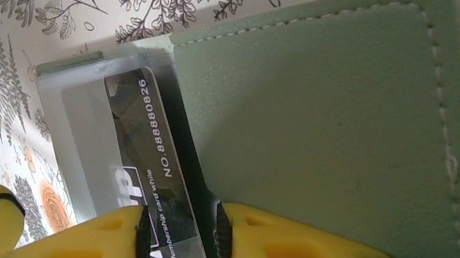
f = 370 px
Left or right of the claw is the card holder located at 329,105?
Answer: right
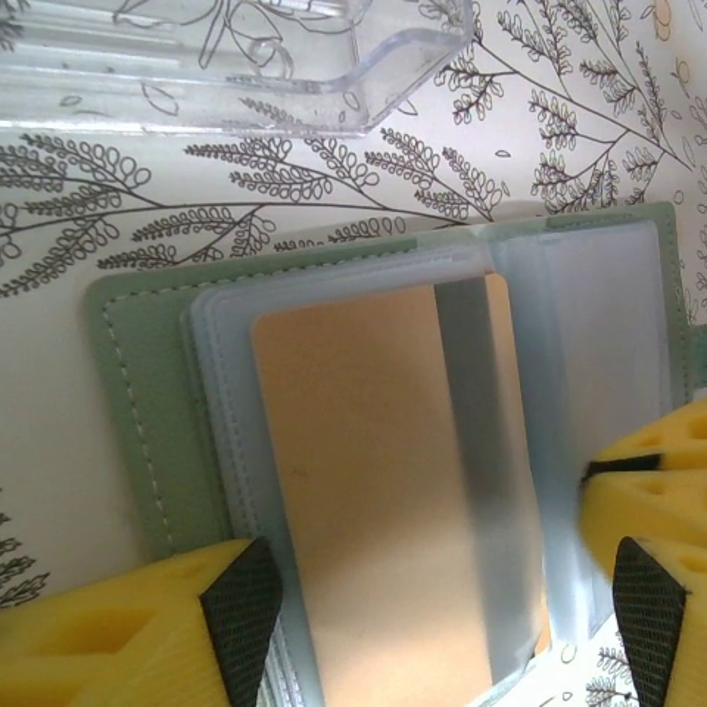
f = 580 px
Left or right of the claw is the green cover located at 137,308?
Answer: left
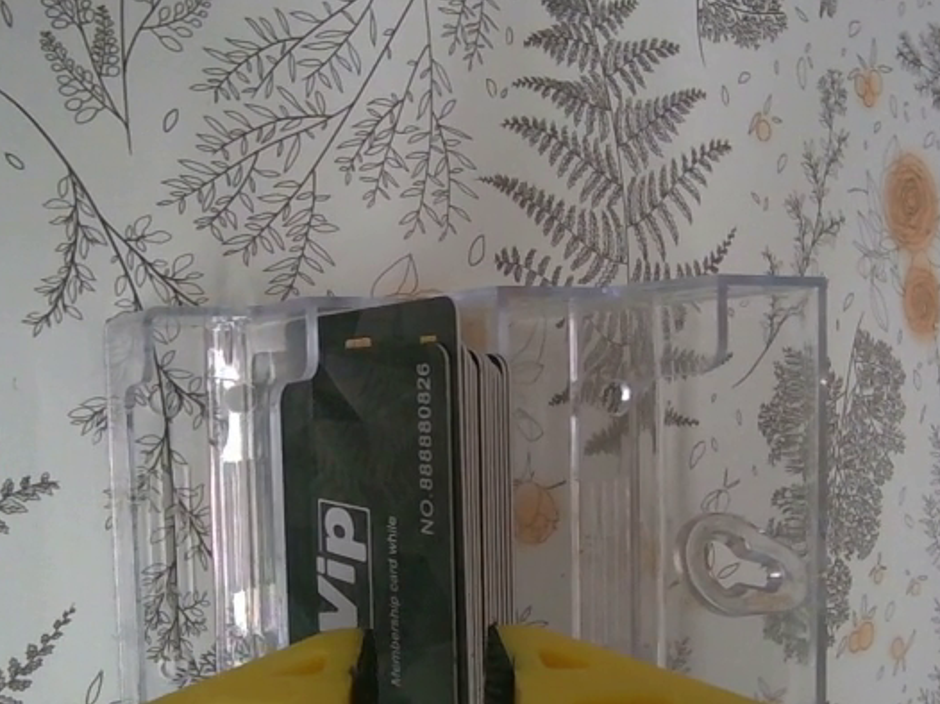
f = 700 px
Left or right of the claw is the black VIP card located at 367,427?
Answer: left
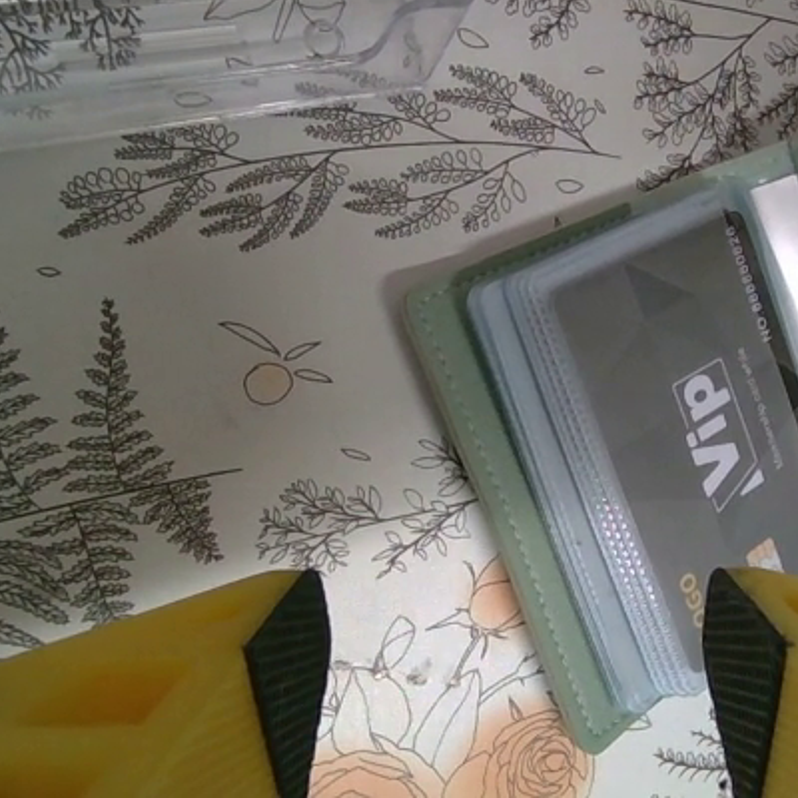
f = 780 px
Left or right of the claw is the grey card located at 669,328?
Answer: right
